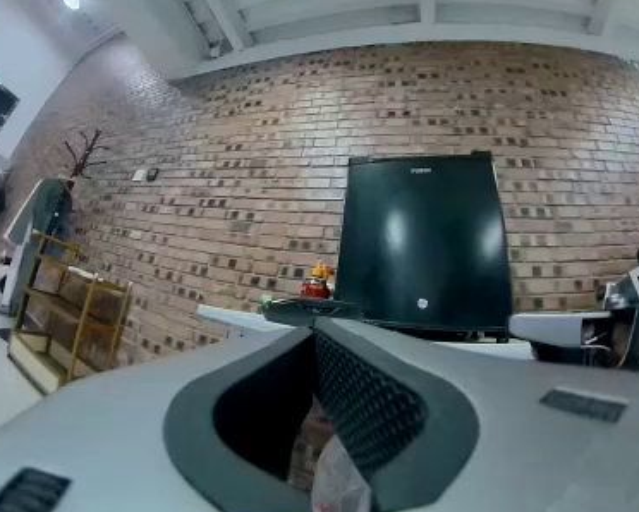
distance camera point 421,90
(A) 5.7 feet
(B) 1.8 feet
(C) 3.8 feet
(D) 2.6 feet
(C)
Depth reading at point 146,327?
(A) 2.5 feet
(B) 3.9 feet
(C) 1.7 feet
(B)
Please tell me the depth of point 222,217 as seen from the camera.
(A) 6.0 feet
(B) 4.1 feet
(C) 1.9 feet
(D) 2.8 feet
(B)
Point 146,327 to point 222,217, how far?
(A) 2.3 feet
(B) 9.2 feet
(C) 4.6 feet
(A)
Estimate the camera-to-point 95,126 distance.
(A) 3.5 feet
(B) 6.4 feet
(B)
